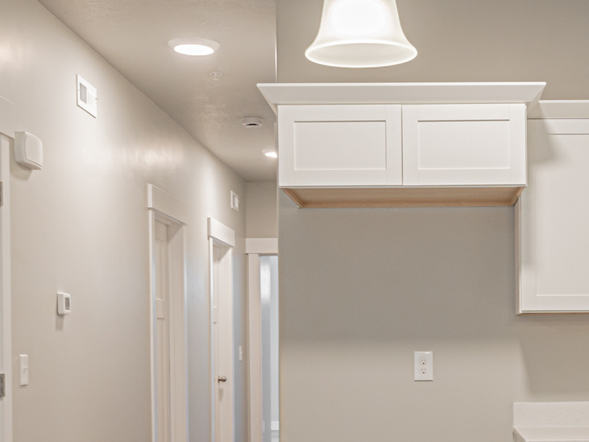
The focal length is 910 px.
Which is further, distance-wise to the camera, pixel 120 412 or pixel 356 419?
pixel 120 412

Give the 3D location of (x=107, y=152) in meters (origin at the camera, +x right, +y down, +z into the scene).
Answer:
(-0.96, -0.34, 5.08)

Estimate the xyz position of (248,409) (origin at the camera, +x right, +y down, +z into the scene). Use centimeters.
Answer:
(-42, 179, 859)

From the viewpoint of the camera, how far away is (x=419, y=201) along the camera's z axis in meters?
3.66

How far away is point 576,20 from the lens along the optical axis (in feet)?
12.4

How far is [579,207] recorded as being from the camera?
336 centimetres

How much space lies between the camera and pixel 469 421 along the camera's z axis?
3632 millimetres

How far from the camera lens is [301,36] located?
3.92m

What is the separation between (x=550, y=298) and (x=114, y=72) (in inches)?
114

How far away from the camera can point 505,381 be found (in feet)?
11.9

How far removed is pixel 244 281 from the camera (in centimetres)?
866

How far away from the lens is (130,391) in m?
5.30

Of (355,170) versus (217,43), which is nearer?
(355,170)

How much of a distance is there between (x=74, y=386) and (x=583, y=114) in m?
2.66

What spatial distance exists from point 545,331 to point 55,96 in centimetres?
243

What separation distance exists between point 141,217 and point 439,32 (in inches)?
95.9

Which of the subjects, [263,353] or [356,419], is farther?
[263,353]

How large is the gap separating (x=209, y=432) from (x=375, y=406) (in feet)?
12.8

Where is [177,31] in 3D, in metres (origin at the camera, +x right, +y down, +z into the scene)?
(-0.52, -0.87, 4.56)

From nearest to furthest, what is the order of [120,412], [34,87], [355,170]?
1. [355,170]
2. [34,87]
3. [120,412]

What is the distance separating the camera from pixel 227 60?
4989 millimetres

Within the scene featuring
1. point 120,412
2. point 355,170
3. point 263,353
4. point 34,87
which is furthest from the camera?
point 263,353

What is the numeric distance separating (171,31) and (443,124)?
1746 millimetres
